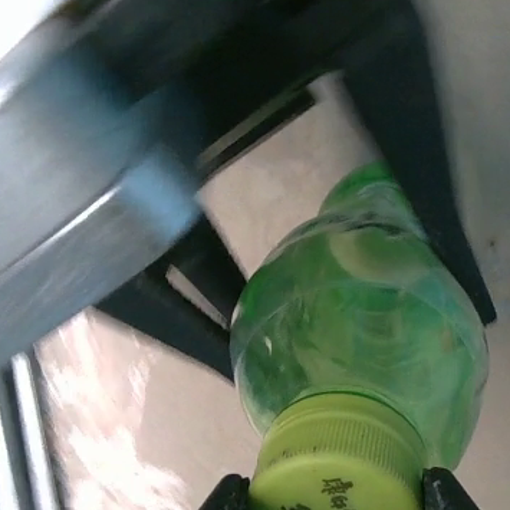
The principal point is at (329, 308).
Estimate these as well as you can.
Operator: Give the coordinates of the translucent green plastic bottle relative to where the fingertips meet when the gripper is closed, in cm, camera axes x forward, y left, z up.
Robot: (1.3, -0.6, 2.2)
